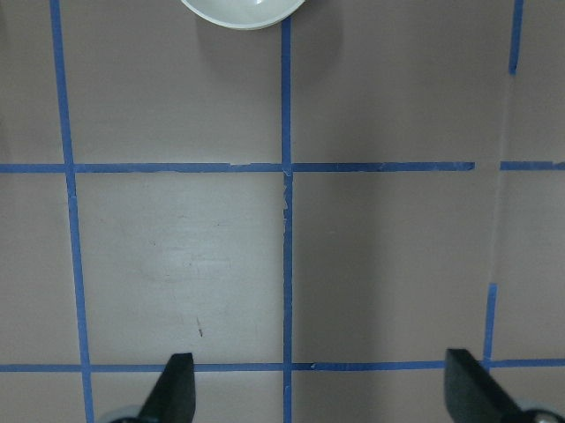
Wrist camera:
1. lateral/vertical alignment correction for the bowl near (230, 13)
left by 7.0 centimeters; up by 23.1 centimeters
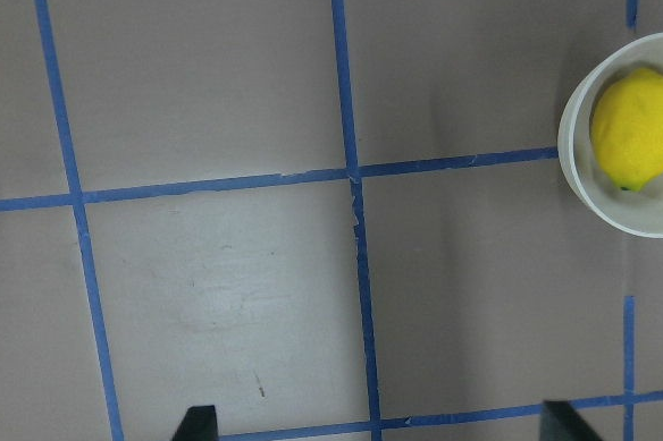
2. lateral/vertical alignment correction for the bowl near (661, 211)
right by 25.4 centimeters; up by 3.8 centimeters
